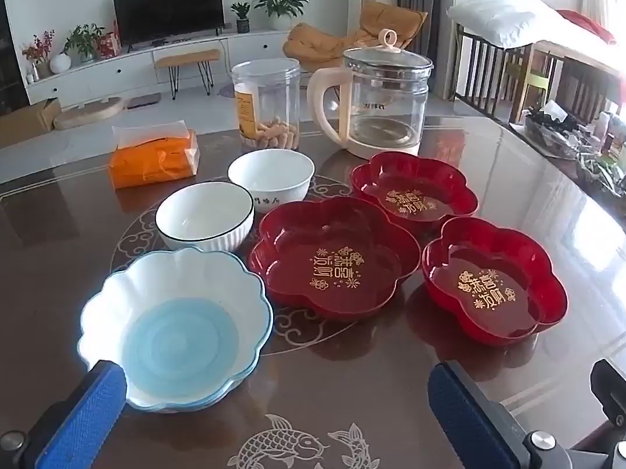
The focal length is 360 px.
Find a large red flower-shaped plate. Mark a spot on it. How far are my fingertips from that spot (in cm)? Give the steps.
Where the fingertips would meet: pixel (274, 353), depth ≈ 13.1 cm
Large red flower-shaped plate: pixel (336, 257), depth ≈ 40.8 cm
Ahead = object depth − fingertip depth = 40.8 − 13.1 = 27.7 cm
Right of the fingertips ≈ 7.0 cm
Down from the fingertips ≈ -3.7 cm
Total distance = √(ahead² + right² + down²) = √(27.7² + 7.0² + (-3.7)²) = 28.8 cm
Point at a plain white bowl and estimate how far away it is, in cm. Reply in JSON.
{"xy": [275, 176], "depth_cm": 50.0}
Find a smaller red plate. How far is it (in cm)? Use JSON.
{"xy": [420, 192], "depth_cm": 50.0}
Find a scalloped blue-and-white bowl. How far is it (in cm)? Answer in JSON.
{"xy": [184, 320], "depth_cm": 34.6}
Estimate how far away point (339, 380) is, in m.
0.30
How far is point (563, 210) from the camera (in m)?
0.47
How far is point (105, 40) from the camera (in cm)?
222.7
